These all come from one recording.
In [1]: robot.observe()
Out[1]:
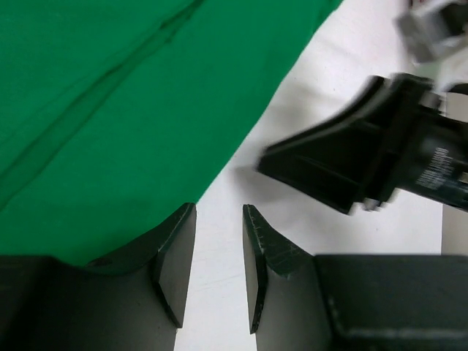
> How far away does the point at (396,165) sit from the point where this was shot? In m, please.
0.201
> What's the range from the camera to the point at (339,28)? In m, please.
0.352
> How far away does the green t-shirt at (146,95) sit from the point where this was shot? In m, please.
0.204
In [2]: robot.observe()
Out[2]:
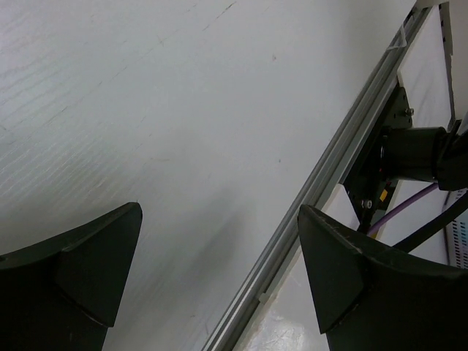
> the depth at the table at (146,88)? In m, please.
0.157
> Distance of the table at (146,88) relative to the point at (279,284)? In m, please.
0.186
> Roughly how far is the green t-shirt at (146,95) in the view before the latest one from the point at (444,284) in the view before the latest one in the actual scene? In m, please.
0.203
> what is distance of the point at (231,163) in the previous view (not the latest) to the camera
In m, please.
0.254
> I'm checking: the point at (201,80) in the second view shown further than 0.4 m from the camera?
nope
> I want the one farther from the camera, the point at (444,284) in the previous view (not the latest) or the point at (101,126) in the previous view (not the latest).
point at (101,126) in the previous view (not the latest)
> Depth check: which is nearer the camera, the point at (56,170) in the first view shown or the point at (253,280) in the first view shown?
point at (253,280) in the first view shown
